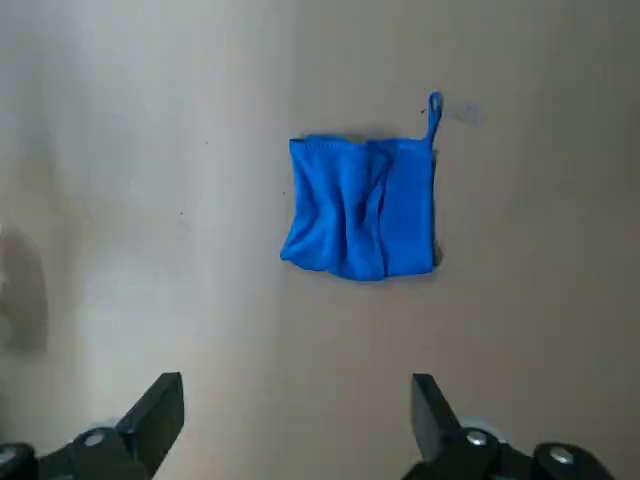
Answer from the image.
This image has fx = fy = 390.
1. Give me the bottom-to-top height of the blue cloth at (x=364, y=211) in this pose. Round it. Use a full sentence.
As it sits, the blue cloth at (x=364, y=211) is 3 cm tall.
